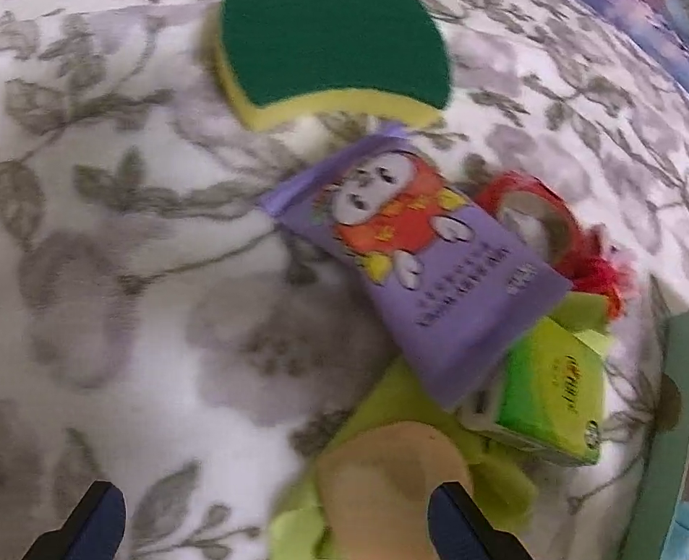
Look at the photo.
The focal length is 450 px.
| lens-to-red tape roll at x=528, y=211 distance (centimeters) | 20.7 |
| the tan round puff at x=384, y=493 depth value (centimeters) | 12.1 |
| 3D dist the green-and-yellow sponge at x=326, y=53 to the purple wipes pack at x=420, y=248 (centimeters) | 9.3 |
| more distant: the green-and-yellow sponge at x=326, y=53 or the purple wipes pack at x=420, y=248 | green-and-yellow sponge |
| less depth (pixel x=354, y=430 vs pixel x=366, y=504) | pixel x=366, y=504 |
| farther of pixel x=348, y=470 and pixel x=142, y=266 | pixel x=142, y=266 |
